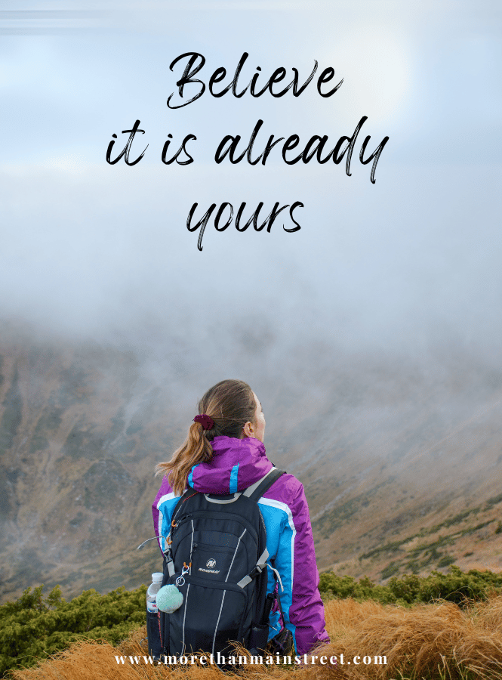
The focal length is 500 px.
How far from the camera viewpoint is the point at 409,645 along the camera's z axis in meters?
3.21

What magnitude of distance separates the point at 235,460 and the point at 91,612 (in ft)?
20.3

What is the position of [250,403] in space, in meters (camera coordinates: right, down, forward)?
(-0.01, 0.47, 3.70)

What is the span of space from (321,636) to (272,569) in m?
0.66

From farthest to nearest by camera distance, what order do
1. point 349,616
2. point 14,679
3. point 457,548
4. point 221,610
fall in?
point 457,548 → point 349,616 → point 14,679 → point 221,610

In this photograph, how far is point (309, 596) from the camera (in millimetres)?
3510

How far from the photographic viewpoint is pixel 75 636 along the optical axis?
600 cm

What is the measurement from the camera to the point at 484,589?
8.44m

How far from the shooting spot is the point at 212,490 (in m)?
3.37

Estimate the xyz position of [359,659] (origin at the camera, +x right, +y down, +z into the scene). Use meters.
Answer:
(0.71, 2.07, 3.24)

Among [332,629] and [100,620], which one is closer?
[332,629]

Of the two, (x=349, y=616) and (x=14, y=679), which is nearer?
(x=14, y=679)

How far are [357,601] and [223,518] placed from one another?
722 centimetres

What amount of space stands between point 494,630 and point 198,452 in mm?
2329

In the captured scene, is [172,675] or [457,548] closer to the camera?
[172,675]

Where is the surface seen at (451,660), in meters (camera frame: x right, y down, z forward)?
(1.24, 1.98, 3.09)

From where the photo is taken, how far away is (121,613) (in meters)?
8.08

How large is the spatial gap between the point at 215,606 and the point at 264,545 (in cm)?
48

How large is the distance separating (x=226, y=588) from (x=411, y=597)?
7.92 meters

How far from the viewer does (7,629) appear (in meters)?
6.96

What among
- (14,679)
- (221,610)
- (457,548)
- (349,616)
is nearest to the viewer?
(221,610)

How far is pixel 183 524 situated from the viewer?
3.46 metres

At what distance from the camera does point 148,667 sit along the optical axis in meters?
3.60
